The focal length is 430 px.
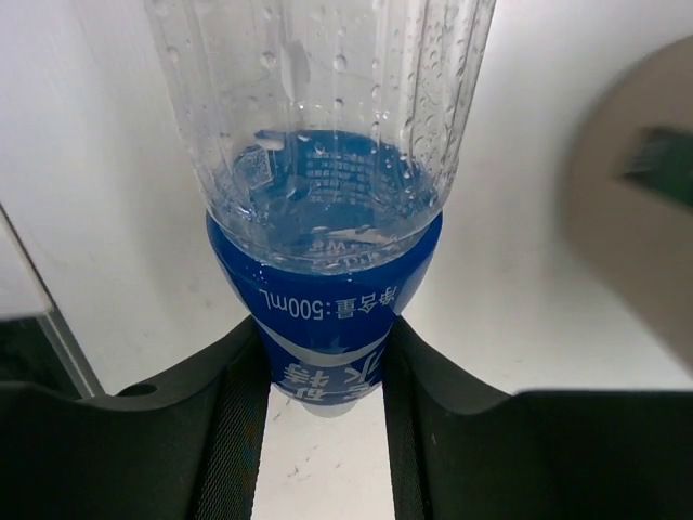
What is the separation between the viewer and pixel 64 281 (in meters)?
0.290

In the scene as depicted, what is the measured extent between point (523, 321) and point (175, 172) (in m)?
0.259

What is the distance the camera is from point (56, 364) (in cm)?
31.9

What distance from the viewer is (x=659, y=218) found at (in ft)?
0.602

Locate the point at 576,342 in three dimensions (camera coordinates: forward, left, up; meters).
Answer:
(0.321, -0.175, -0.058)

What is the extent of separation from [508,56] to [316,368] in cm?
21.1

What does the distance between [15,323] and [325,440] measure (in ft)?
0.826

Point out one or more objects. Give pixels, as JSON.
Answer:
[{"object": "blue label", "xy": [325, 163]}]

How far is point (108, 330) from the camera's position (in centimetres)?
30.9

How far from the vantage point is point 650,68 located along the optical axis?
23.6cm

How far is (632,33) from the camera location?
228 millimetres

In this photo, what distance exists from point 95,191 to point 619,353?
1.286 feet

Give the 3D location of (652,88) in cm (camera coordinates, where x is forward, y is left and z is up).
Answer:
(23.9, -17.4, 10.2)

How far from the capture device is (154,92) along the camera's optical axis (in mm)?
238

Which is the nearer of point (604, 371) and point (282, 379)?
point (282, 379)

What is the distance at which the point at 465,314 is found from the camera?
30.7cm

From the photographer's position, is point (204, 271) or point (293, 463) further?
point (293, 463)

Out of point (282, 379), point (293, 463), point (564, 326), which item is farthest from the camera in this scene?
point (293, 463)
